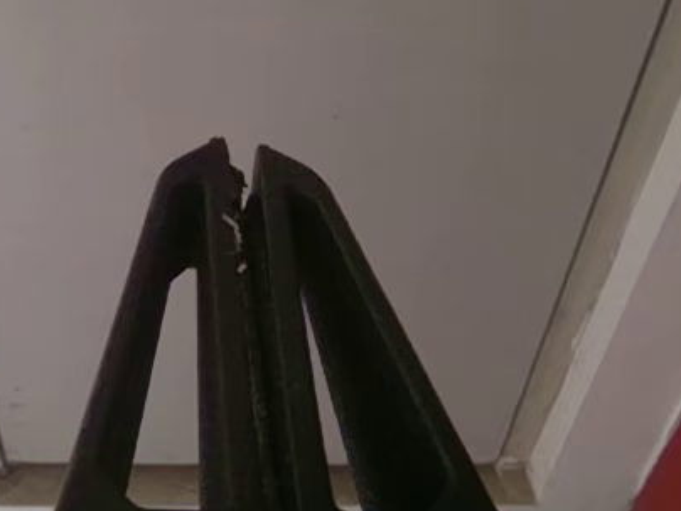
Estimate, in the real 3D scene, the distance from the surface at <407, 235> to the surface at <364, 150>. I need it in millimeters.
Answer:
100 mm
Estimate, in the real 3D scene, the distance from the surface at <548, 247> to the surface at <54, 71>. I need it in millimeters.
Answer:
420 mm
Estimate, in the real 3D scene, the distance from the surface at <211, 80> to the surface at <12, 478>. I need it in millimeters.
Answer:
540 mm
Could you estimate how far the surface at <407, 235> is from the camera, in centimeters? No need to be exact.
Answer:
90 cm
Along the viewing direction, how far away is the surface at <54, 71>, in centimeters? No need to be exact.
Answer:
75 cm
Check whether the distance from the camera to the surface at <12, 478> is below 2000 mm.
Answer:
yes
